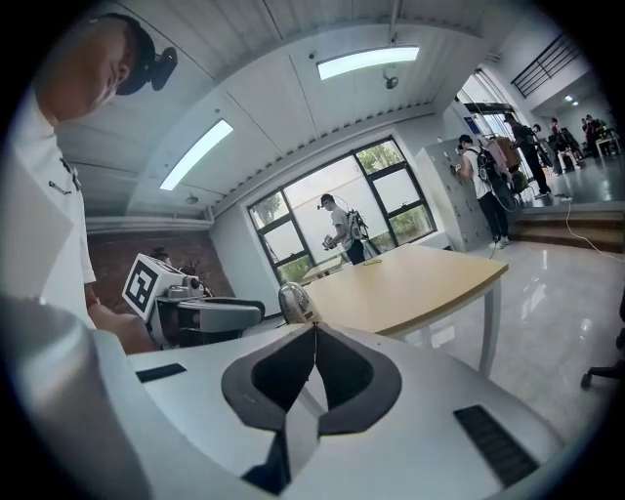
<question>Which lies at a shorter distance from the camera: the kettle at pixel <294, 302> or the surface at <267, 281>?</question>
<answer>The kettle at pixel <294, 302>, it seems.</answer>
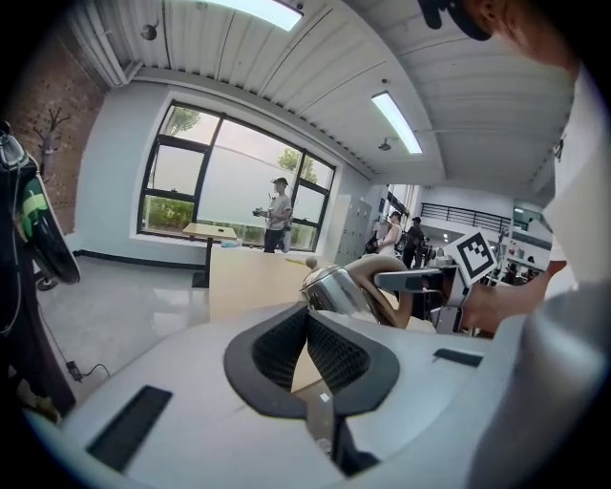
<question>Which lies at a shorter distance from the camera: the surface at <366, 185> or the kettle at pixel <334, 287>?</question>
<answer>The kettle at pixel <334, 287>, it seems.</answer>
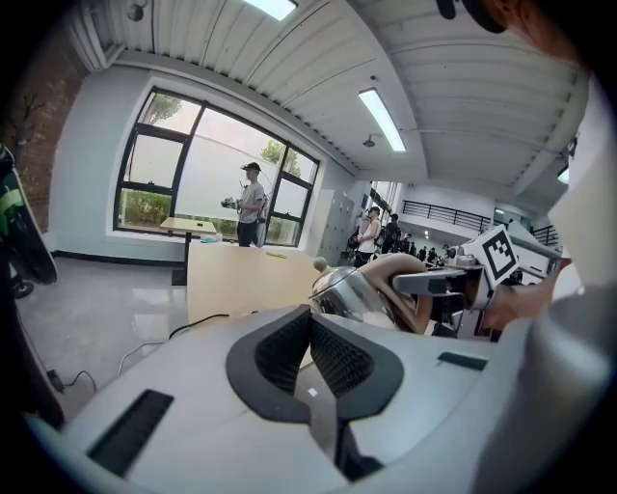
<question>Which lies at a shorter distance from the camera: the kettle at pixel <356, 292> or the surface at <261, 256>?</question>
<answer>The kettle at pixel <356, 292>, it seems.</answer>
